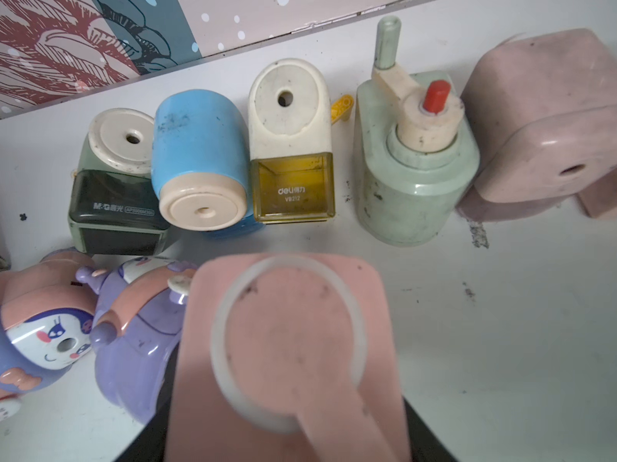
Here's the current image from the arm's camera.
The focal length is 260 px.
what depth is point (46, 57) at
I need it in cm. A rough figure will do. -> 29 centimeters
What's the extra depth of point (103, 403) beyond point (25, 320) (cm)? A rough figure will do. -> 4 centimeters
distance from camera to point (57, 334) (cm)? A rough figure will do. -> 14 centimeters
